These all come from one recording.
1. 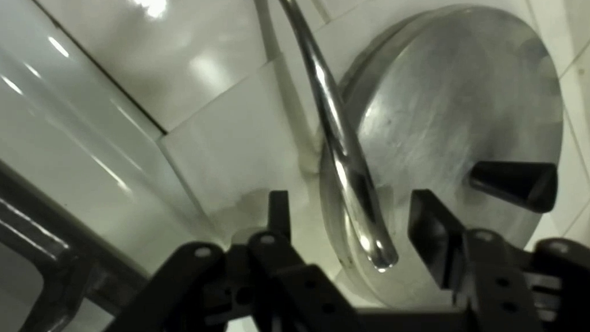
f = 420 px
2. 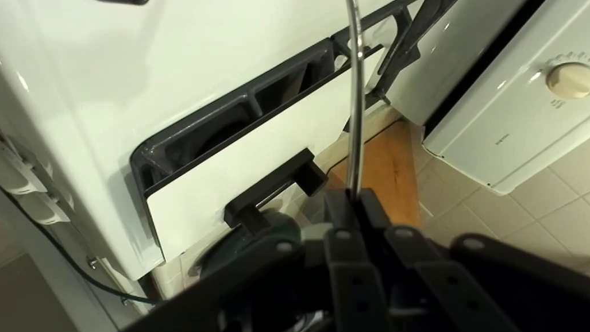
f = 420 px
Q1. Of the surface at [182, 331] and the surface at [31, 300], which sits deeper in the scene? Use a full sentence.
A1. Of the surface at [182, 331] and the surface at [31, 300], the one farther from the camera is the surface at [31, 300].

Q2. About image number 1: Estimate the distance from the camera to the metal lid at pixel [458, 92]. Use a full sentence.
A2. From the look of it, the metal lid at pixel [458, 92] is 0.193 metres from the camera.

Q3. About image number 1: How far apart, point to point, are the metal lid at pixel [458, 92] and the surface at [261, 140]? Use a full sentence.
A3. A string stretched from the metal lid at pixel [458, 92] to the surface at [261, 140] would measure 0.092 metres.

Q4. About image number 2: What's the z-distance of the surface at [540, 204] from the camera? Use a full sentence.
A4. The surface at [540, 204] is at a depth of 0.828 metres.

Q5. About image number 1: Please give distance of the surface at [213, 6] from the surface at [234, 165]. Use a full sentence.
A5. Measured in 3D, the distance from the surface at [213, 6] to the surface at [234, 165] is 0.061 metres.

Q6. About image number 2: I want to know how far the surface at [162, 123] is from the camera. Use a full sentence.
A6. In camera coordinates, the surface at [162, 123] has a depth of 0.343 metres.

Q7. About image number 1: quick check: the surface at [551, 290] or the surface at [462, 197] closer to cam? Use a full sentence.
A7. Between the surface at [551, 290] and the surface at [462, 197], the lens is nearest to the surface at [551, 290].

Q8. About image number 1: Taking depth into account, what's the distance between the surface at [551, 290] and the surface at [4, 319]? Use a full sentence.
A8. From the surface at [551, 290] to the surface at [4, 319] it is 0.186 metres.

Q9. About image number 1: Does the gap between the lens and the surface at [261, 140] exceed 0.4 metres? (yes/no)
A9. no

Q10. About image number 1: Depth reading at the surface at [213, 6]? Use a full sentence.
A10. The surface at [213, 6] sits 0.151 metres from the camera.

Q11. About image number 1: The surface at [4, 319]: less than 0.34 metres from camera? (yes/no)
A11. yes

